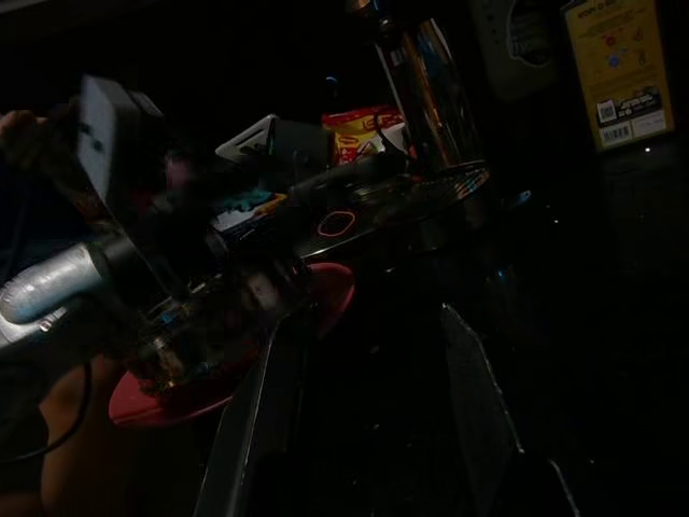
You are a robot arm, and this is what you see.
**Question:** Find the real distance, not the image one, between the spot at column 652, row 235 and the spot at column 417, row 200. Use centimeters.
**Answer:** About 20.2 cm.

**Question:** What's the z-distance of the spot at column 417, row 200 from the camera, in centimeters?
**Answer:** About 42.6 cm.

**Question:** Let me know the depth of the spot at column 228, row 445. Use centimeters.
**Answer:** About 6.6 cm.

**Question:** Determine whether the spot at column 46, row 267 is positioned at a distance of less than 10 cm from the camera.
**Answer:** No.

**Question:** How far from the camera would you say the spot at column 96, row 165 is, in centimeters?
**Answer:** About 23.8 cm.

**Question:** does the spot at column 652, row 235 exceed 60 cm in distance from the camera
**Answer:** No.

